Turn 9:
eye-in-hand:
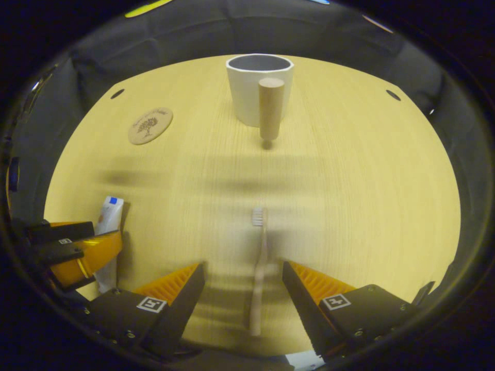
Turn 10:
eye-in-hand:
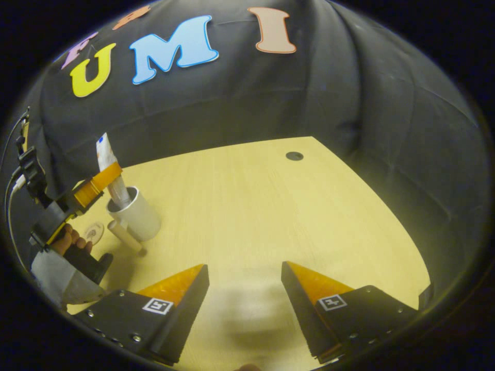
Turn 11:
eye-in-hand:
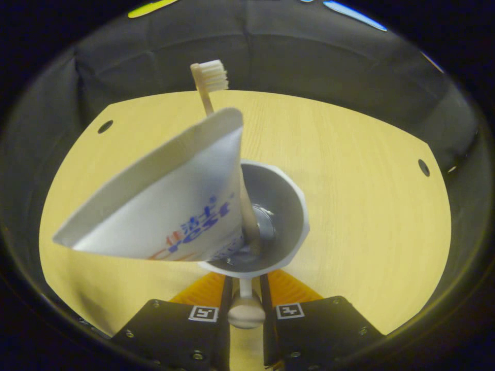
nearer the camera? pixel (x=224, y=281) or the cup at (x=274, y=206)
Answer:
Between pixel (x=224, y=281) and the cup at (x=274, y=206), the one that comes first in depth is pixel (x=224, y=281).
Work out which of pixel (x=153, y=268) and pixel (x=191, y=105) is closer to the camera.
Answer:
Between pixel (x=153, y=268) and pixel (x=191, y=105), the lens is nearest to pixel (x=153, y=268).
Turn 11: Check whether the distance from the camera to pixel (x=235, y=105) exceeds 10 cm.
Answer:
yes
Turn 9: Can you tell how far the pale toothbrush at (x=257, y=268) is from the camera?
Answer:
The pale toothbrush at (x=257, y=268) lies at roughly 15.0 cm from the camera.
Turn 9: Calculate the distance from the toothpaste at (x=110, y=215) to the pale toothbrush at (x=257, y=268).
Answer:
The vector from the toothpaste at (x=110, y=215) to the pale toothbrush at (x=257, y=268) has a length of 18.9 cm.
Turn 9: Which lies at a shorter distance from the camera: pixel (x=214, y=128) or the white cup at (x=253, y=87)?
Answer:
Between the white cup at (x=253, y=87) and pixel (x=214, y=128), the nearer to the camera turns out to be the white cup at (x=253, y=87).
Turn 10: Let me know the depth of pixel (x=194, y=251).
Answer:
By my estimate, pixel (x=194, y=251) is 26.0 cm from the camera.
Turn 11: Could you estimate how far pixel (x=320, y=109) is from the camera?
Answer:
In camera coordinates, pixel (x=320, y=109) has a depth of 30.7 cm.
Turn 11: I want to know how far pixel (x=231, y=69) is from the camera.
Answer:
Relative to the camera, pixel (x=231, y=69) sits at a depth of 33.0 cm.
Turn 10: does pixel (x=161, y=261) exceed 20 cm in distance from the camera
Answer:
yes
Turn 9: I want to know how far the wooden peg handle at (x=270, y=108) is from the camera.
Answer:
The range from the camera to the wooden peg handle at (x=270, y=108) is 13.5 cm.
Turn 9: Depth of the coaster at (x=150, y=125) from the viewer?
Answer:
By my estimate, the coaster at (x=150, y=125) is 22.9 cm from the camera.
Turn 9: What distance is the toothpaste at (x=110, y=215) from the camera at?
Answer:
The depth at the toothpaste at (x=110, y=215) is 15.0 cm.
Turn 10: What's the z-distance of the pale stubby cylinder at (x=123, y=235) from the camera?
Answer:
The camera sees the pale stubby cylinder at (x=123, y=235) at a depth of 20.1 cm.
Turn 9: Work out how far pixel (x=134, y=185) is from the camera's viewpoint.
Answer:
By my estimate, pixel (x=134, y=185) is 19.3 cm from the camera.
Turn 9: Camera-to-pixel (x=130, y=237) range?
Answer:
The estimated depth of pixel (x=130, y=237) from the camera is 16.6 cm.
